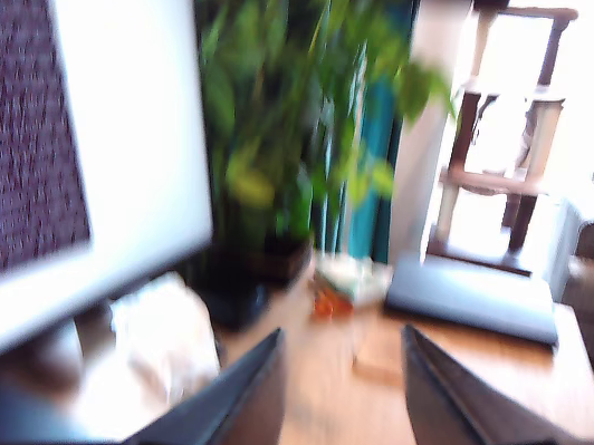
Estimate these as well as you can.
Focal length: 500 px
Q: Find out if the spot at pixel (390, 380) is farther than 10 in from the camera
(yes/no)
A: Yes.
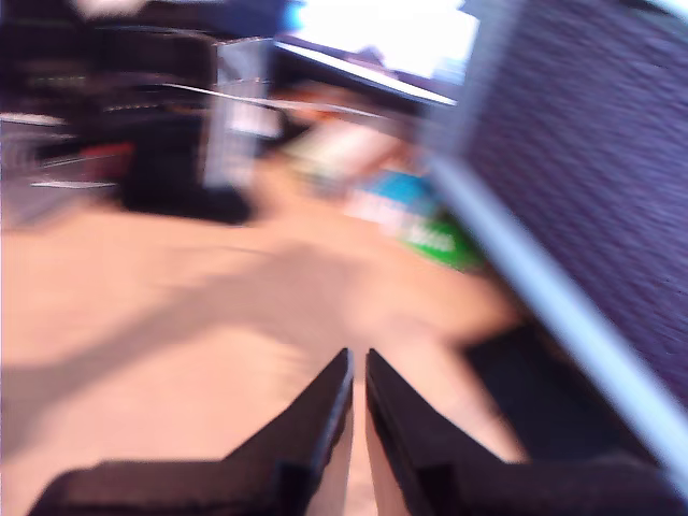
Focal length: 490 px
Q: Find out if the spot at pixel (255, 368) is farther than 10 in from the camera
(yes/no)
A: Yes.
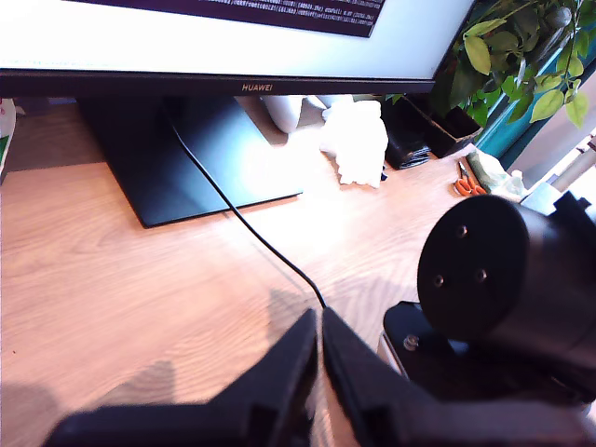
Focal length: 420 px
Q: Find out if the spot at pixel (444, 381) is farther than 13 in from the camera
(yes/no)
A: No.
